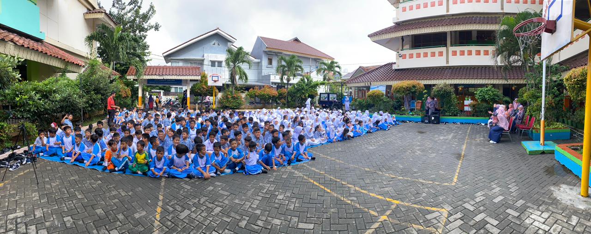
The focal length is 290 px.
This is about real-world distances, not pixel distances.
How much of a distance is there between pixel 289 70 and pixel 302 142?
63.3 feet

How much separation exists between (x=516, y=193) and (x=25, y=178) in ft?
29.9

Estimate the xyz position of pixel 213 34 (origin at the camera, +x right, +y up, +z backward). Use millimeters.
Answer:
(-8595, 8595, -30516)

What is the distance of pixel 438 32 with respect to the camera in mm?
18797

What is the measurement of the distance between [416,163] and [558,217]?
10.7 ft

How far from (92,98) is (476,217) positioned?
565 inches

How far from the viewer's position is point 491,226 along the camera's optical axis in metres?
3.96

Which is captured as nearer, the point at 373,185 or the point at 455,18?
the point at 373,185

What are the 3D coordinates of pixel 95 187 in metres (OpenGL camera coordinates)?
(-3.62, -1.27, -5.26)

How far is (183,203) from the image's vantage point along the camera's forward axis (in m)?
4.71

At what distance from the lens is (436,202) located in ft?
15.6

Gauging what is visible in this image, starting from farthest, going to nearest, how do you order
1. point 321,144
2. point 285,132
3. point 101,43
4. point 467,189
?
1. point 101,43
2. point 321,144
3. point 285,132
4. point 467,189

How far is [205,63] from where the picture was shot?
1196 inches

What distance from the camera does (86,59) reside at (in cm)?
1766

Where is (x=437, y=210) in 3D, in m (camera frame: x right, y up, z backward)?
(2.18, -1.44, -4.47)

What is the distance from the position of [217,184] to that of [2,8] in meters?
10.2

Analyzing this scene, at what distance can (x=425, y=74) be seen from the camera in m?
19.5

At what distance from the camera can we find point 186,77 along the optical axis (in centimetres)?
1986

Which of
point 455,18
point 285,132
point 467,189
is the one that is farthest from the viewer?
point 455,18

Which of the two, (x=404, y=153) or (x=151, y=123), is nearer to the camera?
(x=404, y=153)

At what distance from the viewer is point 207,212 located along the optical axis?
4.39 metres

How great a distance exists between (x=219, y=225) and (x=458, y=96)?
19.7 metres

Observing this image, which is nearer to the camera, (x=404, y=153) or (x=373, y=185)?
(x=373, y=185)
